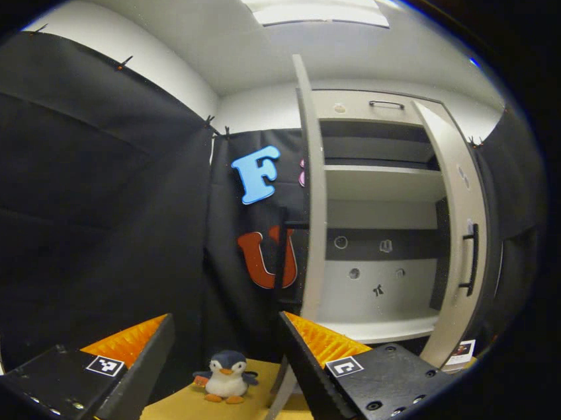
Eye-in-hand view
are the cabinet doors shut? no, the cabinet doors are open.
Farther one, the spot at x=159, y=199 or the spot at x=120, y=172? The spot at x=159, y=199
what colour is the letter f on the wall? the letter f is light blue.
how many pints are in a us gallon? eight pints
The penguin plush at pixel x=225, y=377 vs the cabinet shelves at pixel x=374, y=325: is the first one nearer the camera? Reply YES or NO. YES
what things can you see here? there's an open cabinet with shelves, a penguin plush, big letters on a black curtain, and two gripper fingers with orange pads.
